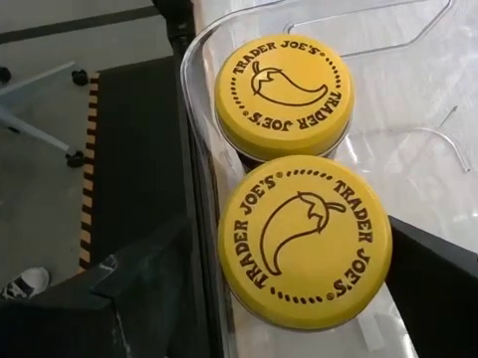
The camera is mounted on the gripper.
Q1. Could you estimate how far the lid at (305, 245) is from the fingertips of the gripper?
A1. I estimate 28 millimeters.

